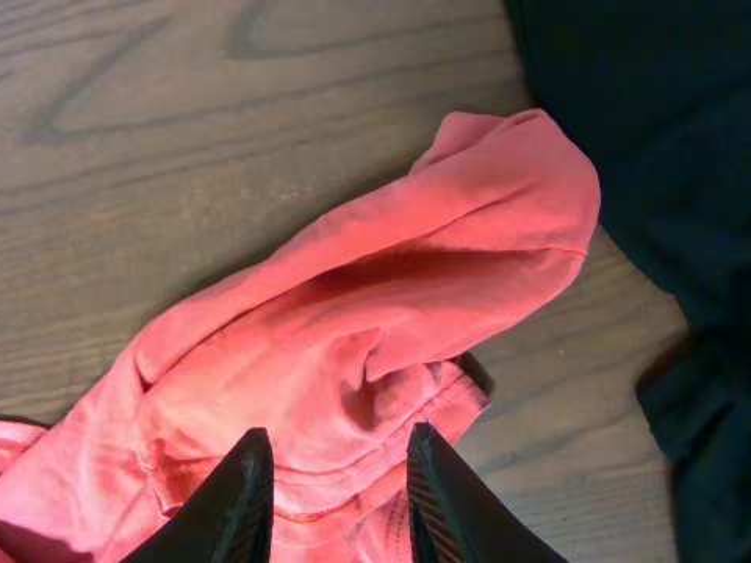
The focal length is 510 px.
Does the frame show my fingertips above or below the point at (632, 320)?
The fingertips appear below the point at (632, 320) in the frame.
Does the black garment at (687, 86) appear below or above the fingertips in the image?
In the image, the black garment at (687, 86) is above the fingertips.
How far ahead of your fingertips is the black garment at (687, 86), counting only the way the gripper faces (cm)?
Something like 17.3 cm.
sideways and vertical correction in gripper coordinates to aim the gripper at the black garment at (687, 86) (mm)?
It's 158 mm right and 56 mm up.
